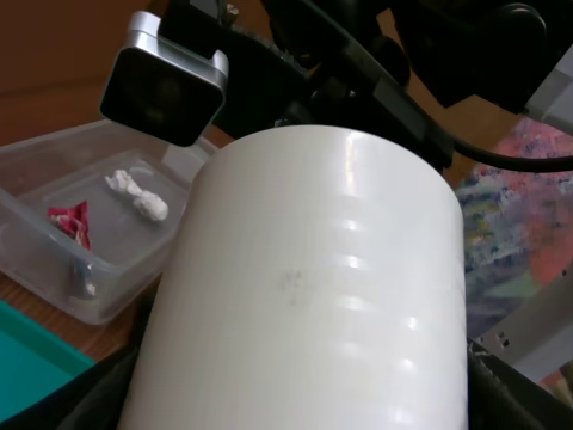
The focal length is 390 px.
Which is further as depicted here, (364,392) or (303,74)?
(303,74)

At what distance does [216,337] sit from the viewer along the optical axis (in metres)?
0.065

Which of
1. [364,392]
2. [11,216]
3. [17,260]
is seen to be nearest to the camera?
[364,392]

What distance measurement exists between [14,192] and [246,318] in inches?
19.67

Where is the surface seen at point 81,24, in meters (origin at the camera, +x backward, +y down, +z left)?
(-0.683, -0.330, 0.354)

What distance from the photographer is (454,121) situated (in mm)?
817

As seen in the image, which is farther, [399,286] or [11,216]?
[11,216]

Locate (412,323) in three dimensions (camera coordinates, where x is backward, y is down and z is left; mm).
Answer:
(-69, 20, -23)

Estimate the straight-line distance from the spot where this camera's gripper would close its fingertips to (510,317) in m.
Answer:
0.366

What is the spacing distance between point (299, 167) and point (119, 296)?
420mm

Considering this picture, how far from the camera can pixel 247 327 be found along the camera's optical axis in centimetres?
6.5

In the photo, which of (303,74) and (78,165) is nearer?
(303,74)

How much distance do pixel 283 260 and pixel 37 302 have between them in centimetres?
44.2

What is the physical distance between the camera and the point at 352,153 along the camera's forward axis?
8.1 centimetres

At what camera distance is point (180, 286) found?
7.6 centimetres

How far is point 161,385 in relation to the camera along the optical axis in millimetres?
66

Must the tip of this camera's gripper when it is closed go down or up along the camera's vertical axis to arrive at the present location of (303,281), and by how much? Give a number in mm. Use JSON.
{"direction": "up", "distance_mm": 23}

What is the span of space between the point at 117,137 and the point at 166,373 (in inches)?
23.08

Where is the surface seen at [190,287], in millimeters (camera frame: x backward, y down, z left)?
(-74, 14, 18)

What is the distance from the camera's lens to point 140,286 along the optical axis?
47.7 cm

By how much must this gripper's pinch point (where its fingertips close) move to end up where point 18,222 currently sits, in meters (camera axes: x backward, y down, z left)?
(-0.279, -0.027, 0.255)

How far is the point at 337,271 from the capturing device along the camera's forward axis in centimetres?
6.9

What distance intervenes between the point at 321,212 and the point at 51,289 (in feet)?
1.459

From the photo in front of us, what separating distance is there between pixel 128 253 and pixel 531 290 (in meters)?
0.956

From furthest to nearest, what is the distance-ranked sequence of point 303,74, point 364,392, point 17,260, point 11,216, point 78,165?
1. point 78,165
2. point 17,260
3. point 11,216
4. point 303,74
5. point 364,392

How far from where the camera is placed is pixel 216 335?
66 millimetres

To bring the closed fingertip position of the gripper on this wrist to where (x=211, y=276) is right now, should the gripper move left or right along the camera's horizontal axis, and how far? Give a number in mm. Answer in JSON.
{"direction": "left", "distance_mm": 17}
